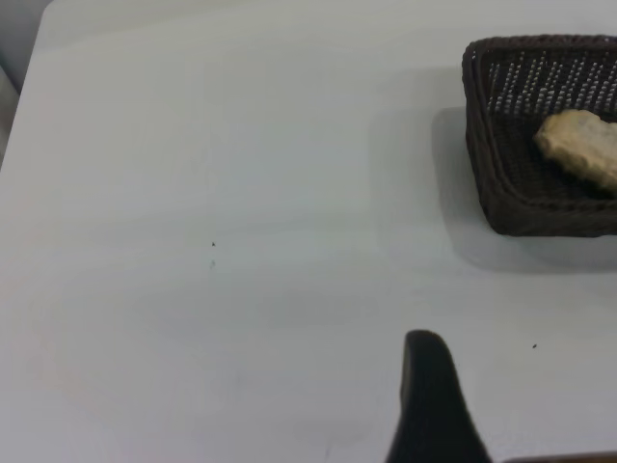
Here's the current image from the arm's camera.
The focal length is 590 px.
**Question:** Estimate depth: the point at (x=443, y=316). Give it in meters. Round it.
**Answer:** 0.52 meters

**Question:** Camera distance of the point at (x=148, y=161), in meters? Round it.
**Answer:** 0.61 meters

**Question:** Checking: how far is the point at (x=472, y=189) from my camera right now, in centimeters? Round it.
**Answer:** 60 centimeters

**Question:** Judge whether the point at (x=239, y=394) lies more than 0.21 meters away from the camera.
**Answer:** yes

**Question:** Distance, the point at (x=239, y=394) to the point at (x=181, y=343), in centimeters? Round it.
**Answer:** 7 centimeters

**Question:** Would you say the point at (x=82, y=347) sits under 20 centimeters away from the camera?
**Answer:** no

